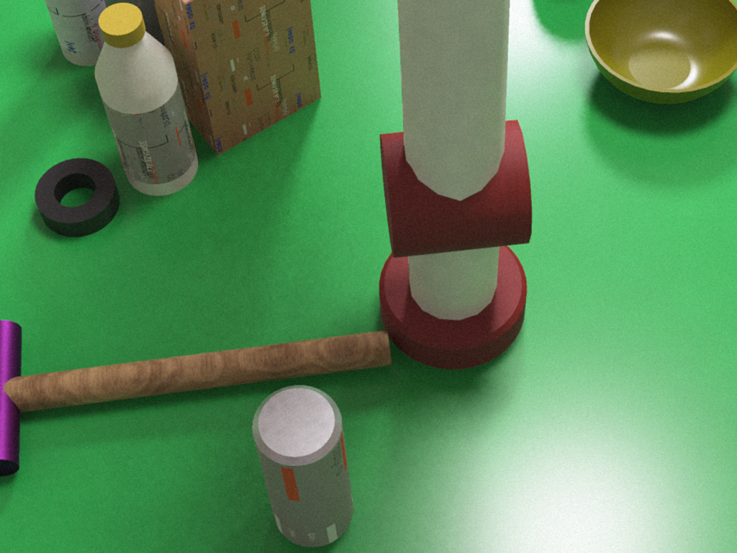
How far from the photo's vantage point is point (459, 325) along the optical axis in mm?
949

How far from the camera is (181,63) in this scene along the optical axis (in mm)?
1032

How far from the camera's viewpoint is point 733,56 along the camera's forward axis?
3.537 ft

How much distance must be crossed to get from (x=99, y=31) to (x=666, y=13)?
0.46 m

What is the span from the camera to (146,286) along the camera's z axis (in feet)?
3.35

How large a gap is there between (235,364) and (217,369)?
13 mm

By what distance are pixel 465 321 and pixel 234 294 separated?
178 mm

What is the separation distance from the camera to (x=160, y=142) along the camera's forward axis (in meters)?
1.01

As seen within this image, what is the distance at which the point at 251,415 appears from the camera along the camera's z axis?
0.96 meters

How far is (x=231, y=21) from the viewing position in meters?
0.98

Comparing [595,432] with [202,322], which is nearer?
[595,432]

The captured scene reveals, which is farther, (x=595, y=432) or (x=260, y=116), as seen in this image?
(x=260, y=116)

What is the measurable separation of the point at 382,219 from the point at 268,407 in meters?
0.27

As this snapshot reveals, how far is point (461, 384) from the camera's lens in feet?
3.16

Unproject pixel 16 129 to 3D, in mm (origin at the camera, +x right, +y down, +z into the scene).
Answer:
(-284, -119, 1107)

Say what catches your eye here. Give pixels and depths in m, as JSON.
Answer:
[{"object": "can", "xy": [304, 464], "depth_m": 0.793}]

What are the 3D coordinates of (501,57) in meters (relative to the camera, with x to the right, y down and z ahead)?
(0.074, -0.121, 0.758)

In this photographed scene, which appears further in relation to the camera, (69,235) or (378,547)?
(69,235)
